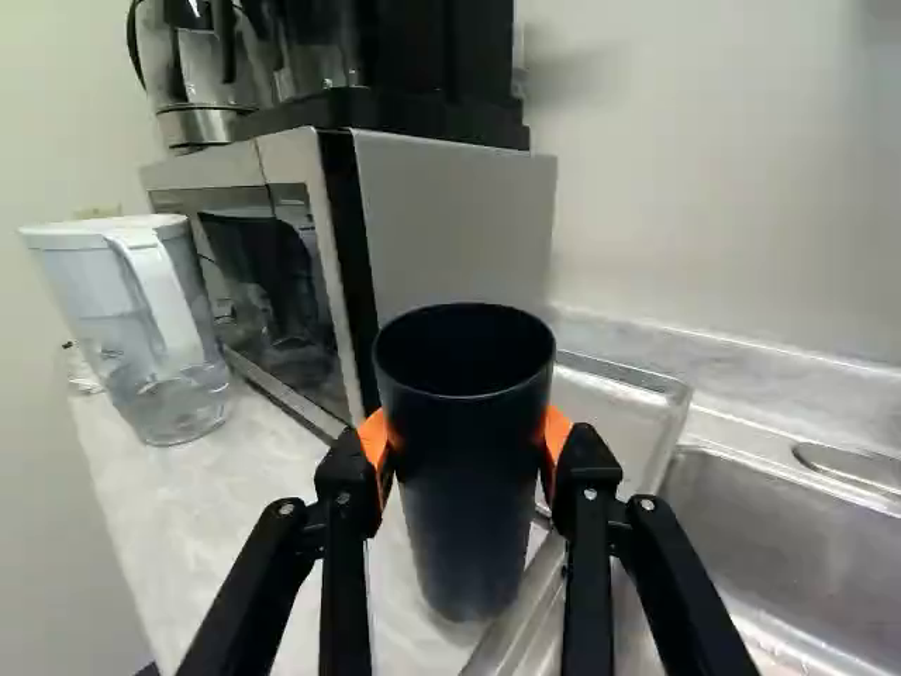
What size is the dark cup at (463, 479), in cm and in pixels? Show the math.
True size ≈ 16.9 cm
Opposite edges: (463, 303), (463, 620)
Size in the image = 620 − 303 = 317 px
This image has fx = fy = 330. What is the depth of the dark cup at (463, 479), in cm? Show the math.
Depth = focal length × true size ÷ size in the image = 330 × 16.9 ÷ 317 = 17.6 cm
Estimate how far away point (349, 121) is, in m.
0.262
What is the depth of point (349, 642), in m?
0.081
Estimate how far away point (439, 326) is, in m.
0.176
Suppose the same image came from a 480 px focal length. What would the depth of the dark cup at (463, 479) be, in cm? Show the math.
Depth = focal length × true size ÷ size in the image = 480 × 16.9 ÷ 317 = 25.6 cm
